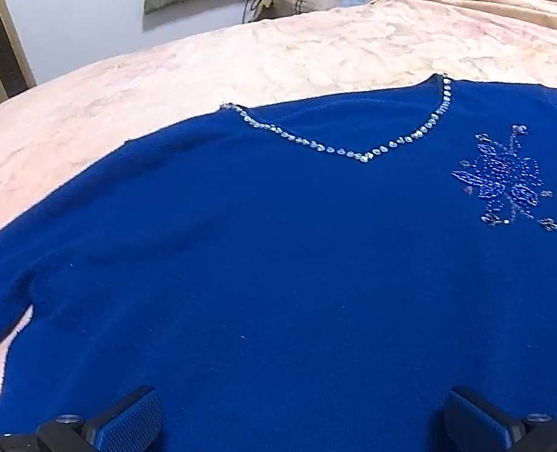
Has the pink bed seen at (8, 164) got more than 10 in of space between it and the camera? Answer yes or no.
Yes
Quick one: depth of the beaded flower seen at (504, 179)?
~0.245 m
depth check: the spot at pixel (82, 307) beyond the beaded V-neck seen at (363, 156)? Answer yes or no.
No
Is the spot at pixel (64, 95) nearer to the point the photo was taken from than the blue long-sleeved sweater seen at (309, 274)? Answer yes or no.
No
